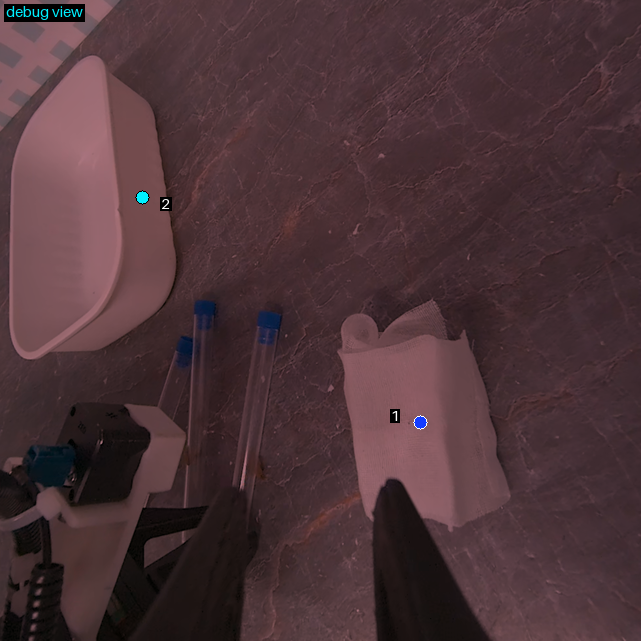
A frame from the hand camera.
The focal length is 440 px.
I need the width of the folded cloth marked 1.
7.0 centimetres

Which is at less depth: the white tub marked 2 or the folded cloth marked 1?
The folded cloth

